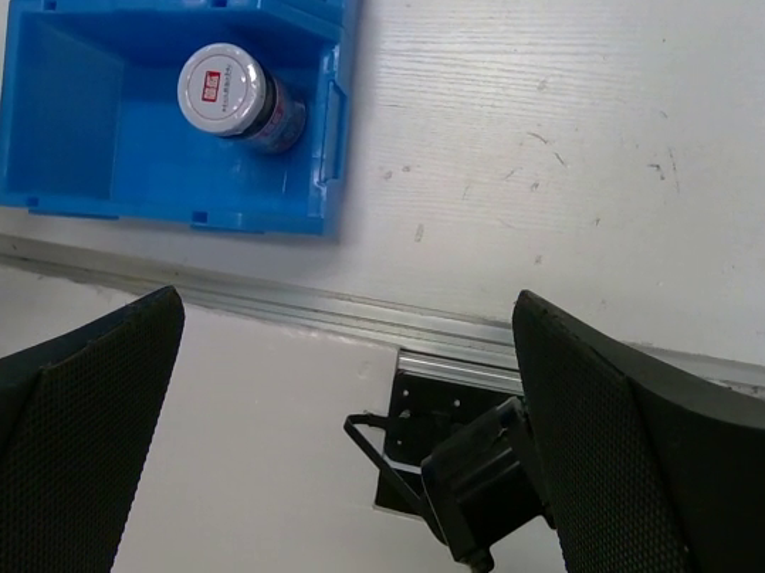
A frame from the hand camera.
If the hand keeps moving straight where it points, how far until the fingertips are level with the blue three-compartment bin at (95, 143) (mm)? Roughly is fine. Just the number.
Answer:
285
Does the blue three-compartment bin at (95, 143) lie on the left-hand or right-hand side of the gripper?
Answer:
left
